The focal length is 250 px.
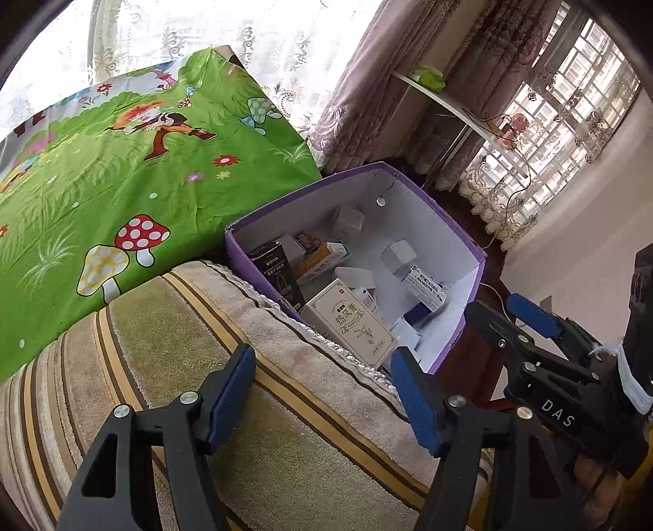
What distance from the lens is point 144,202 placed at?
0.718ft

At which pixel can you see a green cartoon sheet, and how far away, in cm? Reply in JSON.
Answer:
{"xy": [135, 172], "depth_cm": 23.3}

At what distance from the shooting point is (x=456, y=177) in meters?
1.427

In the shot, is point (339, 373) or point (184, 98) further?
point (184, 98)

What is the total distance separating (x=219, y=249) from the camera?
0.240 meters

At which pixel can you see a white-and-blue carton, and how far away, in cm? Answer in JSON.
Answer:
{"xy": [424, 290], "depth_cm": 37.7}

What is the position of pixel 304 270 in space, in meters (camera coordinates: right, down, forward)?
(-0.021, -0.015, 0.306)

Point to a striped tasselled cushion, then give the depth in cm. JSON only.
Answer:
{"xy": [291, 388], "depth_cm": 10.9}

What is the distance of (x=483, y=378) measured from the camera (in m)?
0.988

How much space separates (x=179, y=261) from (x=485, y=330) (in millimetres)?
252

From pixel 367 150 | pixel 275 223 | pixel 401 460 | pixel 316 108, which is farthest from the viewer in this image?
pixel 367 150

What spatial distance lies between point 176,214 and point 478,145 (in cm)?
170.8

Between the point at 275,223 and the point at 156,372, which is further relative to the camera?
the point at 275,223

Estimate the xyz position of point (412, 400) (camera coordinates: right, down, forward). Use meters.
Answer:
(0.035, 0.045, 0.085)

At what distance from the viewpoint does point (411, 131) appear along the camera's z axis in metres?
1.385

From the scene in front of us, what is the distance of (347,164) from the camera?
1.181 m

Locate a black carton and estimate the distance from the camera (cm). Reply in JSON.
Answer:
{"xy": [277, 269], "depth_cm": 26.0}

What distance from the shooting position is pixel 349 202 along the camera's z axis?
0.427m

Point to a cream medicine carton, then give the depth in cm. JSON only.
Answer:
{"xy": [350, 322], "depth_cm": 25.0}

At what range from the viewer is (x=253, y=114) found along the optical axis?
0.325 m

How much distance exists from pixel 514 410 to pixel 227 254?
251 millimetres

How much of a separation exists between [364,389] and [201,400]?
85mm

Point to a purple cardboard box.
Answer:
[461, 228]
